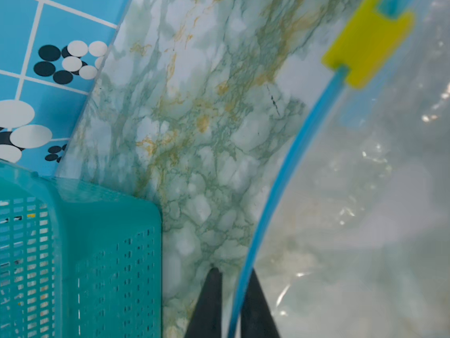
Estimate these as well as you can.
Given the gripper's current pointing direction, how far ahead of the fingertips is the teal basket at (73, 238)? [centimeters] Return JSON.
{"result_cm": 6.4}
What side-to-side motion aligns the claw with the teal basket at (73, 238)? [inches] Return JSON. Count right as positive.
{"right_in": -3.9}
